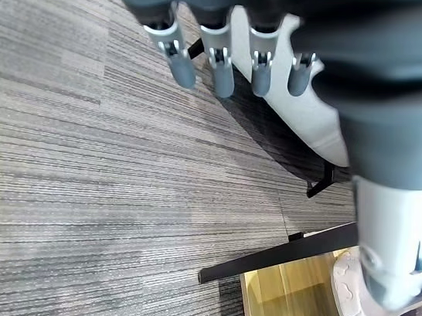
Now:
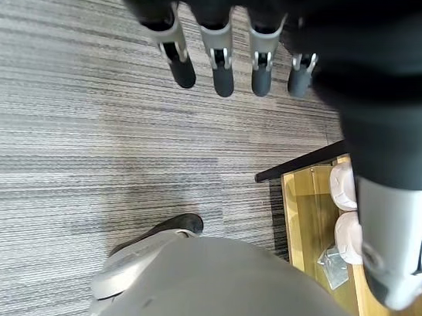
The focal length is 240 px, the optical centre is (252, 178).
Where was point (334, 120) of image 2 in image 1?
[286, 192]
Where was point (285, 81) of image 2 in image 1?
[234, 149]
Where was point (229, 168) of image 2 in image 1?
[158, 265]
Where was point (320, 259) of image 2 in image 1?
out of view
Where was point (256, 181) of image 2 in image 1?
[201, 281]
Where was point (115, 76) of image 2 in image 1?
out of view
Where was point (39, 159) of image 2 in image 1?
out of view
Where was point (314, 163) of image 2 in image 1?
[298, 261]
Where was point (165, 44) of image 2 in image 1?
on the gripper
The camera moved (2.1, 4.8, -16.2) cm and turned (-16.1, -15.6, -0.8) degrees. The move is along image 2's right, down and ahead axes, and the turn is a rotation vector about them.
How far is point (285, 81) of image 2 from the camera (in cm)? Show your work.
Match in image 1: (234, 149)
Lens distortion: small
Without the rotation = (234, 149) rotated by (16.1, 15.6, 0.8) degrees = (303, 75)
Shift in x = 303 - 285 = 18 px
Pixels from centre = 303 - 252 = 51 px
Depth = (focal length × move right - pixels from centre × move ahead) / shift = (240 × 2.1 - 51 × (-16.2)) / 18 = (504 - (-826.2)) / 18 = 1330.2 / 18 = 73.9 cm
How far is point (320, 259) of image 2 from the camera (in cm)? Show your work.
Match in image 1: out of view, so can't triangulate
Estimated depth ≈ 59.0 cm
